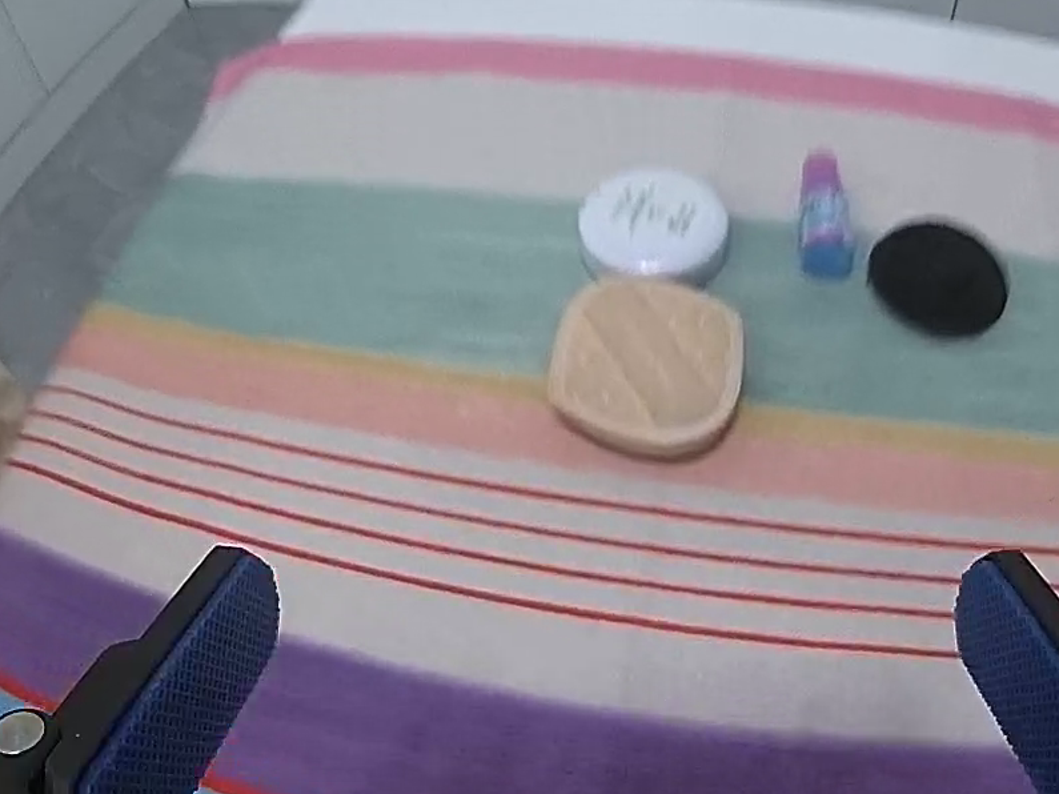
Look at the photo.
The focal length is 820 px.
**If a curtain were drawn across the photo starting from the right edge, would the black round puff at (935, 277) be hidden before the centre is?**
yes

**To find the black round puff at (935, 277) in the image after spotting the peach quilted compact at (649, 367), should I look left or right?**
right

